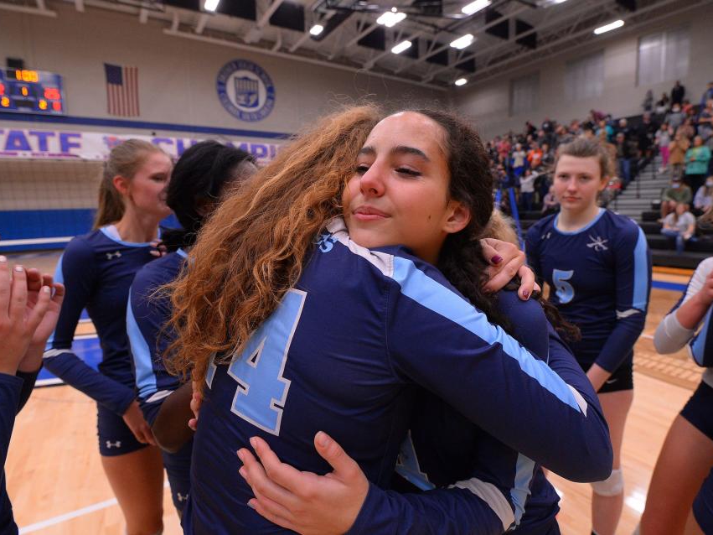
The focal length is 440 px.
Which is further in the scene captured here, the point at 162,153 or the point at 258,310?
the point at 162,153

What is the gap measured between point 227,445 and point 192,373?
220mm

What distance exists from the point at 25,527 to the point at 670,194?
12.1 meters

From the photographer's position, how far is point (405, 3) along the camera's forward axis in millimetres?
12956

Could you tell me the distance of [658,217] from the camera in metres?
10.6

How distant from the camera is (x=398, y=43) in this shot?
15.8m

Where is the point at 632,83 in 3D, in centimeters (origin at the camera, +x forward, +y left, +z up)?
(1538, -965, 642)

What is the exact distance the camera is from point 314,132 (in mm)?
1167

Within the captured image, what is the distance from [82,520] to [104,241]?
1746 millimetres

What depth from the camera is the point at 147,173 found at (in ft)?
6.50

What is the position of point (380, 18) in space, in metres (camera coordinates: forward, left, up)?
(11.99, -0.66, 6.75)

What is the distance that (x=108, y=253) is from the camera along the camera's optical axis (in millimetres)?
1898

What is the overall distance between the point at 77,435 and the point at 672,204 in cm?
1138

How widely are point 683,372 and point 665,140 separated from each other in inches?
401

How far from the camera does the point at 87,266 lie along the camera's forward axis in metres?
1.84

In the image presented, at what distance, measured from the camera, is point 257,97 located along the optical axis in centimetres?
1676

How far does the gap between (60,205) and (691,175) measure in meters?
16.4

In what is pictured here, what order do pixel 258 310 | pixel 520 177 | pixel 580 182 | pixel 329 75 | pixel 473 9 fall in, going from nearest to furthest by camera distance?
pixel 258 310, pixel 580 182, pixel 473 9, pixel 520 177, pixel 329 75

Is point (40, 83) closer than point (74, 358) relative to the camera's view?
No

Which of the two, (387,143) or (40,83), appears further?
(40,83)

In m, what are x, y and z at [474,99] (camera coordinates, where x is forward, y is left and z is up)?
(21.05, -5.64, 8.02)

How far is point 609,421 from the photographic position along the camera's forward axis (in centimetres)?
229

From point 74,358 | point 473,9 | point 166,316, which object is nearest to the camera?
point 166,316
